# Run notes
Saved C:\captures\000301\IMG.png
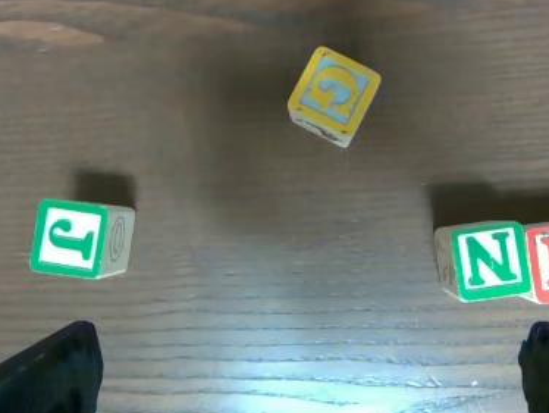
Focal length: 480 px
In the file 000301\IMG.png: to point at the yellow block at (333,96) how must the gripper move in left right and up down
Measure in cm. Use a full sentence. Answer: The in-plane displacement between the gripper axis and the yellow block at (333,96) amounts to 1.1 cm to the right and 1.7 cm up.
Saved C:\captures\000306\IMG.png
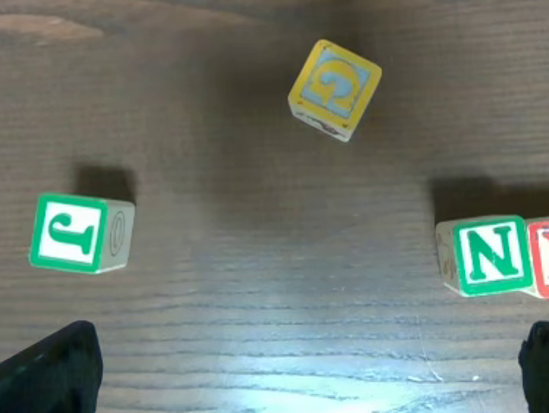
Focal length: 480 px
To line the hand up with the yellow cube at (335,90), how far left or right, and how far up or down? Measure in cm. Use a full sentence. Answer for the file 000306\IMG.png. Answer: To point right at the yellow cube at (335,90), I need to shift 1.2 cm to the right and 2.0 cm up.
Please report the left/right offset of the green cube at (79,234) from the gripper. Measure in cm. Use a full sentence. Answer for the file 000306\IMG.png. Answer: The horizontal offset in the image from the tool tip to the green cube at (79,234) is 9.3 cm to the left.
